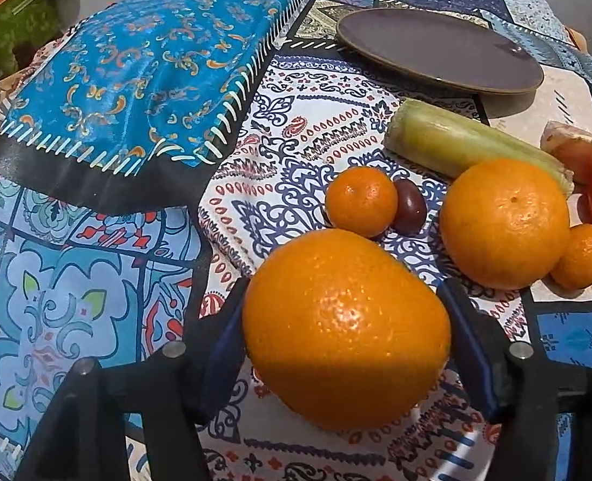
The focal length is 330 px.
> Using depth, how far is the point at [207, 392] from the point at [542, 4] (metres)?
0.687
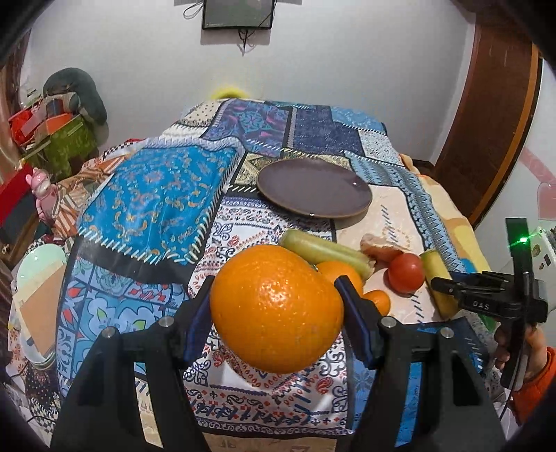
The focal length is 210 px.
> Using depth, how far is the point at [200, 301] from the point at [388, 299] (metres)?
0.181
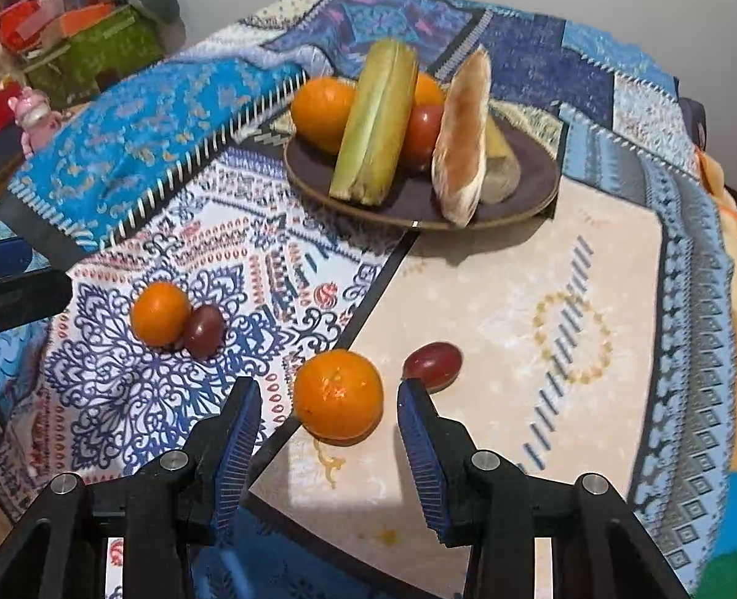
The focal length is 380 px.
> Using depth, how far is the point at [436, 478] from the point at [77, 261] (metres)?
0.238
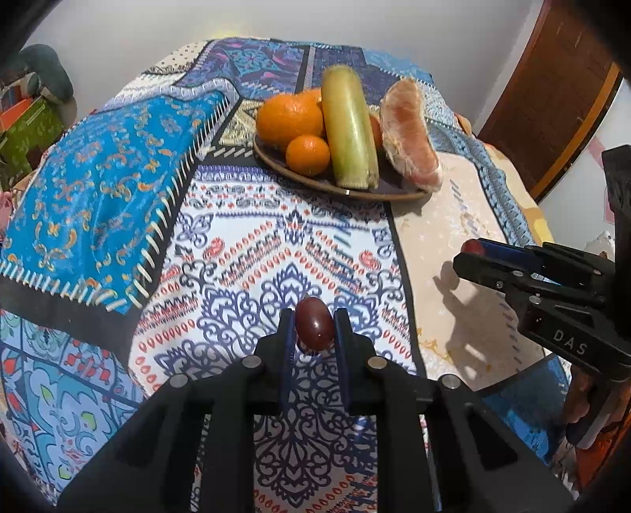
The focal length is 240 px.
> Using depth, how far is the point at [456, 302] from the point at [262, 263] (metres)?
0.144
